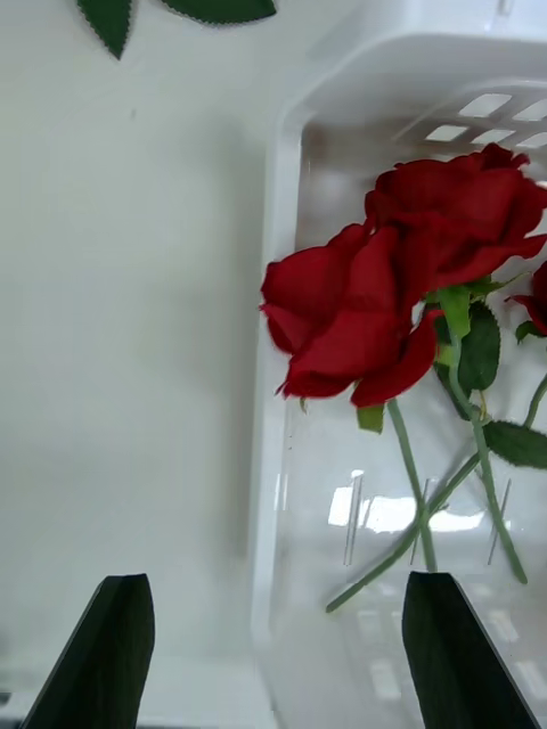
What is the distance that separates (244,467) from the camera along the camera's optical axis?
1.020ft

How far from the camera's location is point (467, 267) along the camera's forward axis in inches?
7.00

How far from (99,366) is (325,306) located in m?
0.168

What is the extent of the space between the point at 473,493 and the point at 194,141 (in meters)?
0.291

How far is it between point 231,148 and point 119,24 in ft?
0.272

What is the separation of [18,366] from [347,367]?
0.216 meters

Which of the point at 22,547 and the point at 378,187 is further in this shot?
the point at 22,547

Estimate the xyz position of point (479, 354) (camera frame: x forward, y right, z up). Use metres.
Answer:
(0.256, 0.122, 0.006)

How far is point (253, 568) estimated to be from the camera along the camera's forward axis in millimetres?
291

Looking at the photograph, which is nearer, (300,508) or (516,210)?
(516,210)

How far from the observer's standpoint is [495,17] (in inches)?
5.58

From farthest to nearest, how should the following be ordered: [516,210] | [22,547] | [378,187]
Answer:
1. [22,547]
2. [378,187]
3. [516,210]

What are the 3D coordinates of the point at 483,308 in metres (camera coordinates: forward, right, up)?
(0.256, 0.124, 0.033)

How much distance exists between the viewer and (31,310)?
275mm

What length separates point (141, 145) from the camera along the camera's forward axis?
0.251 metres

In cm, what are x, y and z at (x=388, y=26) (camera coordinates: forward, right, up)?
(14.7, 4.0, 11.3)

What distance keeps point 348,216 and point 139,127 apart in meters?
0.128

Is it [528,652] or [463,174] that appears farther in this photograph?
[528,652]

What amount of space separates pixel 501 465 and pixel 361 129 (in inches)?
9.21

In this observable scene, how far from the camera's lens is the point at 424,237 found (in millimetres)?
176

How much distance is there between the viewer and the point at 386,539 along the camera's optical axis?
32.0cm

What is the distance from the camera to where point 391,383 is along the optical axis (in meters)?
0.179

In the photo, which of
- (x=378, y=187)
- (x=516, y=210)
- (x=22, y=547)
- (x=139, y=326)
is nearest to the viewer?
(x=516, y=210)
